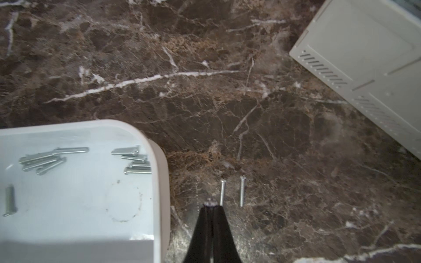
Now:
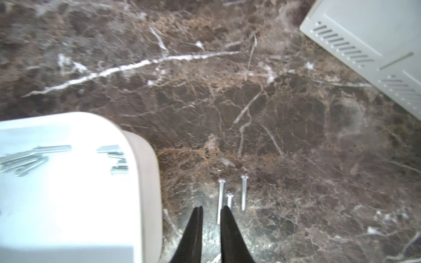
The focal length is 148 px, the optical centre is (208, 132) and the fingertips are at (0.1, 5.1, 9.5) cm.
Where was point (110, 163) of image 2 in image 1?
[123, 164]
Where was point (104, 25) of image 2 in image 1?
[122, 42]
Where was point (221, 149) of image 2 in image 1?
[222, 153]
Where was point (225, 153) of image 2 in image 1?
[226, 157]
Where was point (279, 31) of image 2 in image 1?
[272, 55]
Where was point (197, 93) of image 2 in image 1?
[202, 105]
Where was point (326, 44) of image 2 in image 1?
[311, 68]
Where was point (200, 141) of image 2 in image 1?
[204, 146]
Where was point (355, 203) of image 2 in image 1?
[335, 201]
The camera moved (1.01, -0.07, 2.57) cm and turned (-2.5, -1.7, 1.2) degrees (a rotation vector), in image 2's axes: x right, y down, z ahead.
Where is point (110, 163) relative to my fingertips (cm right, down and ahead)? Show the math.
In image 1: (123, 164)
Lens distortion: small
With the camera's turn undone = (123, 164) rotated by (2.5, 1.7, -1.2) degrees = (130, 159)
Shift in x = 130 - 110 = 20 px
Pixels from centre = 130 - 208 = -78 px
Depth = (focal length * move right - pixels from centre * move ahead) / shift = (148 * 1.01 - (-78) * 2.57) / 20 = (149.48 - (-200.46)) / 20 = 349.94 / 20 = 17.5 cm
Right of the camera: about -11.7 cm
Down from the camera: about 3.4 cm
From the fingertips = (right, down, depth) - fingertips = (-11.7, 3.4, 17.5) - (0.1, 5.1, 9.5) = (-11.8, -1.7, 8.0) cm
Between the fingers? no
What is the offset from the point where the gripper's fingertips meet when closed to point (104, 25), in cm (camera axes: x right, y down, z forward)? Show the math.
In image 1: (122, 42)
Lens distortion: small
With the camera's turn undone = (122, 42) rotated by (2.5, 1.7, -1.2) degrees = (124, 36)
Shift in x = 124 - 104 = 20 px
Pixels from centre = 124 - 208 = -84 px
Depth = (focal length * move right - pixels from centre * move ahead) / shift = (148 * 1.01 - (-84) * 2.57) / 20 = (149.48 - (-215.88)) / 20 = 365.36 / 20 = 18.3 cm
Right of the camera: about -12.9 cm
Down from the camera: about -12.4 cm
From the fingertips = (right, down, depth) - fingertips = (-12.9, -12.4, 18.3) - (0.1, 5.1, 9.5) = (-13.0, -17.5, 8.8) cm
Between the fingers? no
